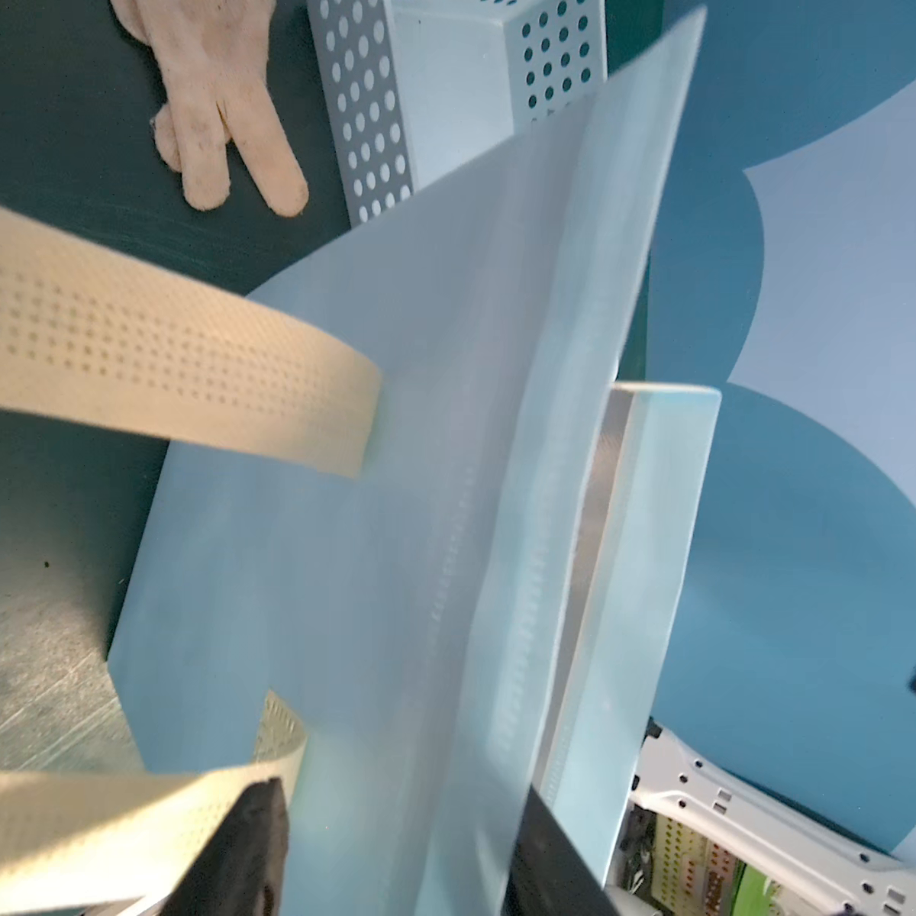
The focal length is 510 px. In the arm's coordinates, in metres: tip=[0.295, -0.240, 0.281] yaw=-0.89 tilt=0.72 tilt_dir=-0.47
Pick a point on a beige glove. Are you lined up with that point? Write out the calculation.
Beige glove: at (206, 40)
Going straight down, the gripper lands at: (394, 789)
Gap right in the picture ≈ 0.068 m (as if seen from straight overhead; perspective puts the point's pixel left of the landing spot)
Gap up in the picture ≈ 0.241 m
Picture right, in the arm's axes = (cos(yaw), sin(yaw)) = (cos(-0.89), sin(-0.89)) = (0.629, -0.777)
Picture up, in the arm's axes = (-sin(yaw), cos(yaw)) = (0.777, 0.629)
Move = gap right × picture right + gap up × picture up = 0.068 × (0.629, -0.777) + 0.241 × (0.777, 0.629) = (0.230, 0.099) m
Goal = tip + move = (0.295, -0.240) + (0.230, 0.099) = (0.525, -0.141) m
Length of the move = √(0.230² + 0.099²) = 0.250 m
Lined up (within 0.02 m)? 0.250 ≥ 0.02, so no
